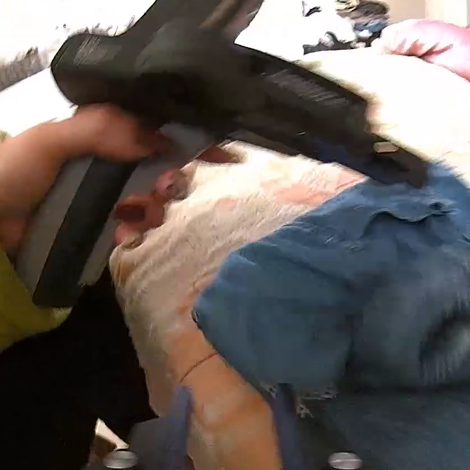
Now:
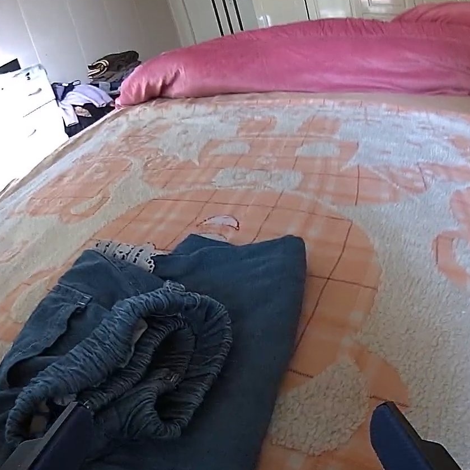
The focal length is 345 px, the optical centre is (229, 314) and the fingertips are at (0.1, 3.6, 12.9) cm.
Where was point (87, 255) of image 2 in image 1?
[440, 168]
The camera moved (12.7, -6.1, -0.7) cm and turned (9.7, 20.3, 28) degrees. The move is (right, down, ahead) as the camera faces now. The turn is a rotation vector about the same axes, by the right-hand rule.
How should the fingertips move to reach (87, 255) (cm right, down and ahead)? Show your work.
Same point in image 1: (440, 168)
Lens distortion: too large to triangulate
Depth: about 25.0 cm
Right of the camera: about -11.1 cm
Down from the camera: about -4.5 cm
From the fingertips = (right, down, depth) - fingertips = (-11.1, -4.5, 25.0) - (0.1, 3.6, 12.9) = (-11.2, -8.1, 12.1) cm
Between the fingers? no
